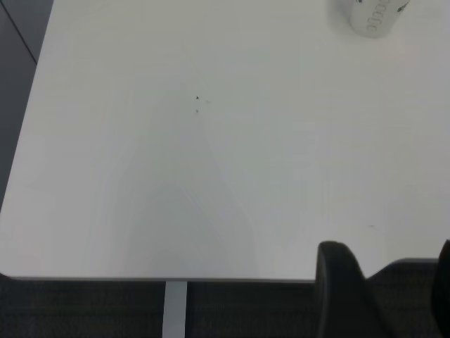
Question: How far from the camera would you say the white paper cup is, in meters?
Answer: 0.580

